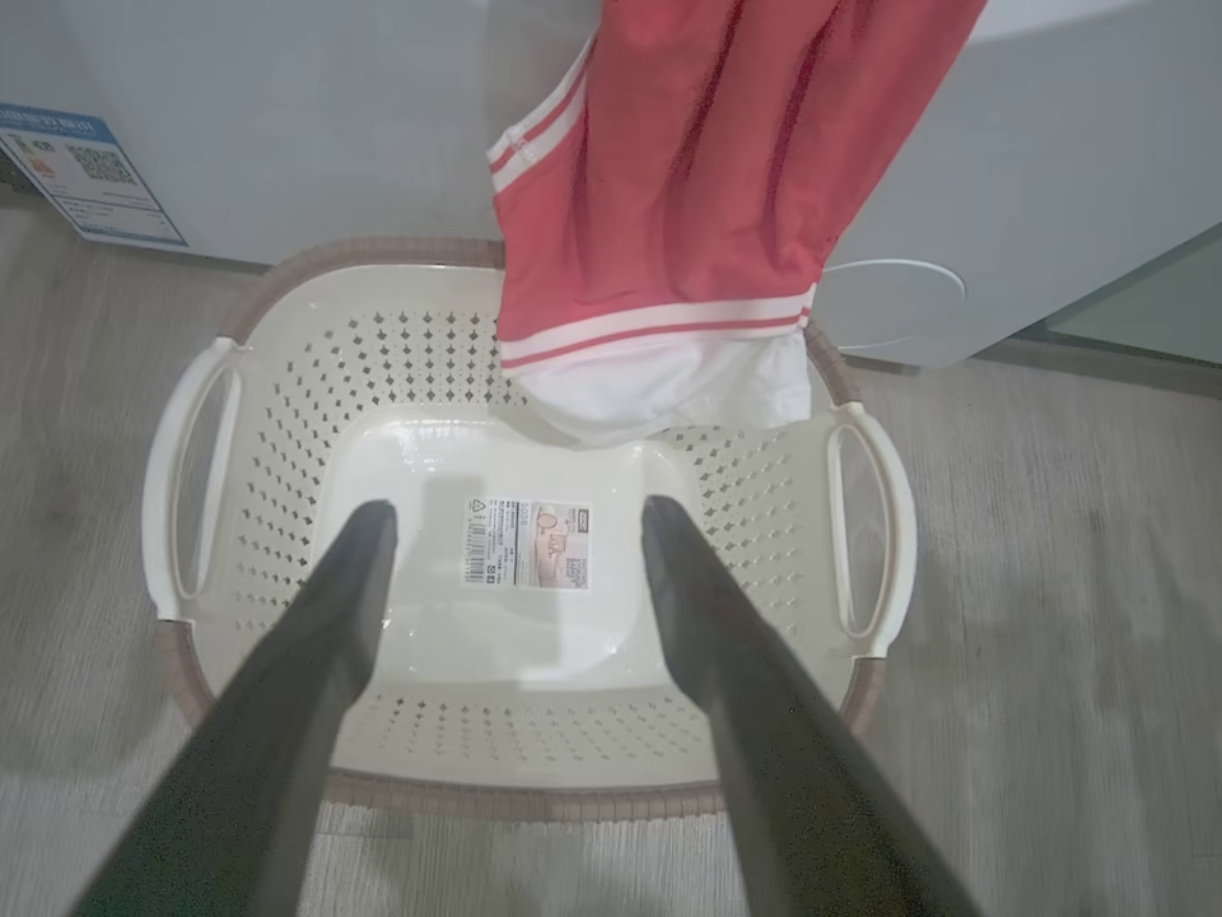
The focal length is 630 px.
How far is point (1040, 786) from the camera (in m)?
0.432
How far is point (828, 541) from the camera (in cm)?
31.2
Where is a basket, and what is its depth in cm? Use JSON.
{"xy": [521, 717], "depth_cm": 34.7}
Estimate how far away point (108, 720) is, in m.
0.372
